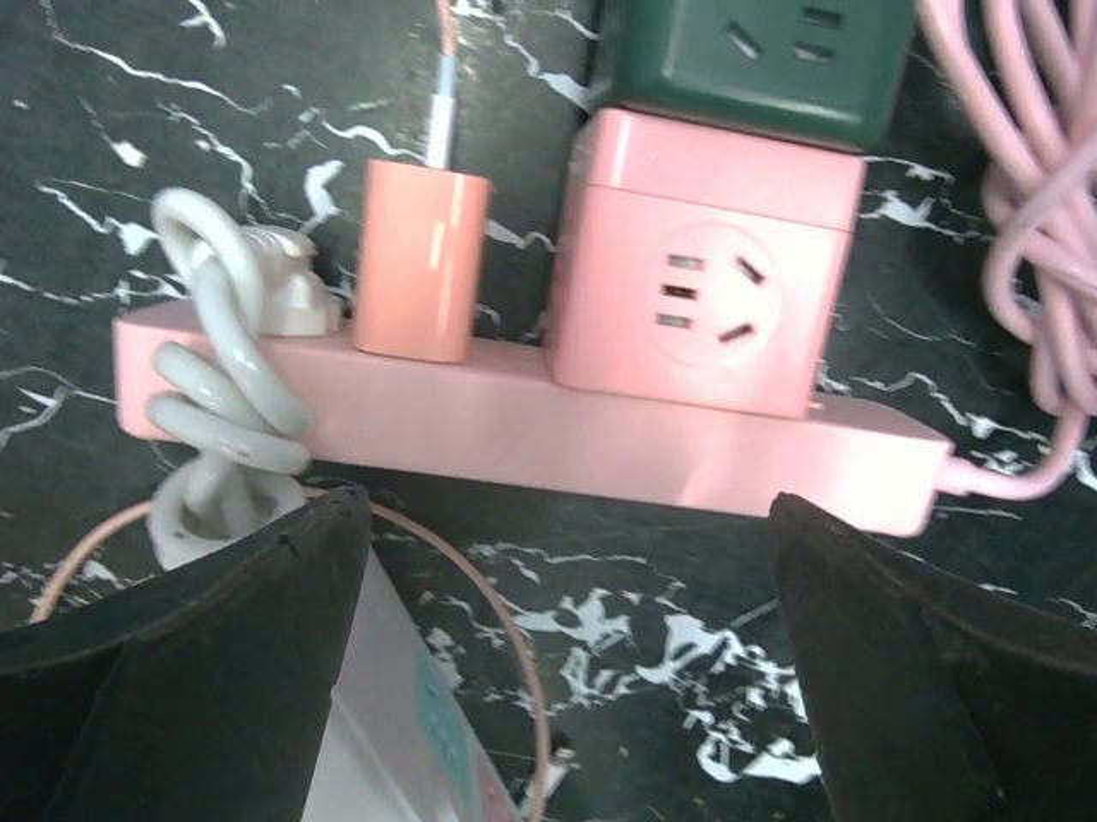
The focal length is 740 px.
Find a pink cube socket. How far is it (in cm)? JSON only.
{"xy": [710, 283], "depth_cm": 15.9}
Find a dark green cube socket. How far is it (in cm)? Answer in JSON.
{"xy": [756, 59], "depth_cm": 13.9}
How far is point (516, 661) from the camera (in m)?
0.245
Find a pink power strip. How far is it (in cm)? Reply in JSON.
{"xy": [549, 413], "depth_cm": 17.1}
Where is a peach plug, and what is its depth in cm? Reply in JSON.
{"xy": [419, 257], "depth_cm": 16.1}
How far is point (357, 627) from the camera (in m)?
0.173
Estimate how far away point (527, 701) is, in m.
0.249
